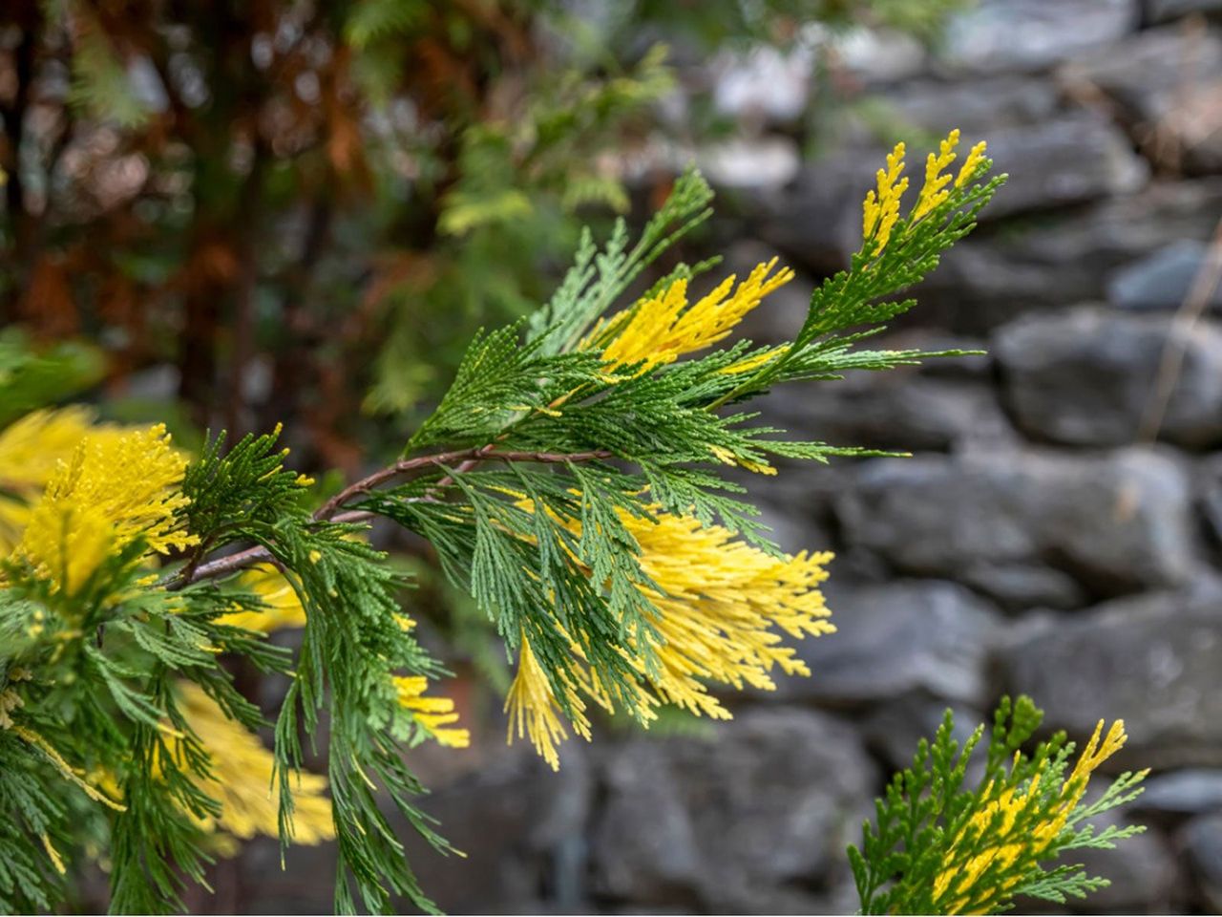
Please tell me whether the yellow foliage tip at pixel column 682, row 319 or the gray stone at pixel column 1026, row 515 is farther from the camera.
the gray stone

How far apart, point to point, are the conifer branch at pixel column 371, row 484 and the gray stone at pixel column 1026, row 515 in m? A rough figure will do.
1.1 m

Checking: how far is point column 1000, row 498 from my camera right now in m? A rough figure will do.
1.5 m

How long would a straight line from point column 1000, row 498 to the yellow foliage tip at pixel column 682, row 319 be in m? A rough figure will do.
1.1 m

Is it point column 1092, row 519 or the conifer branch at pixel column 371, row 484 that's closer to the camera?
the conifer branch at pixel column 371, row 484

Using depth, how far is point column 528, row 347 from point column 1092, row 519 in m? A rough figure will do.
1.1 m

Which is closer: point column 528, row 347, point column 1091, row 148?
point column 528, row 347

